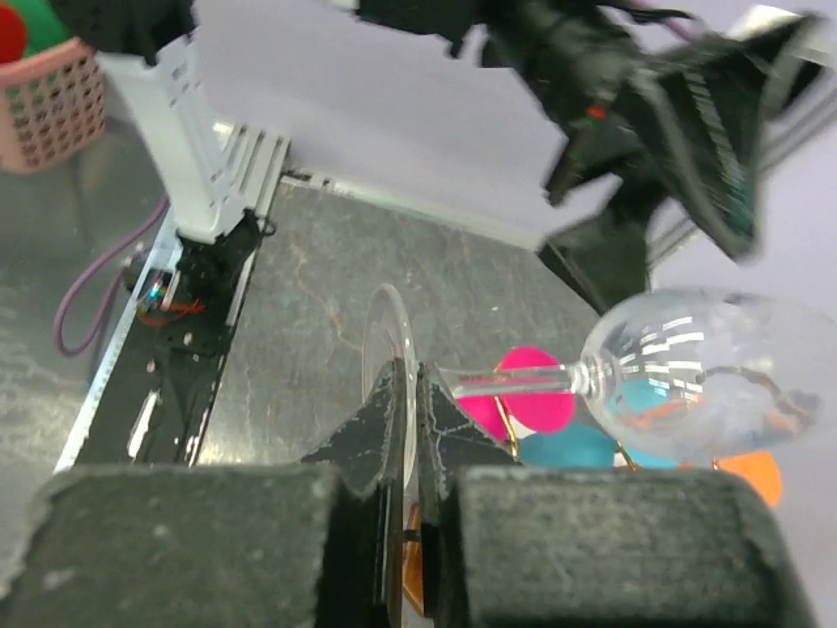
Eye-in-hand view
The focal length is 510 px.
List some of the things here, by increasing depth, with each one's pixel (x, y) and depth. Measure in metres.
pink disc: [538, 412], 0.414 m
orange disc: [759, 469], 0.491 m
teal disc: [578, 445], 0.508 m
pink plastic basket: [52, 104], 0.614 m

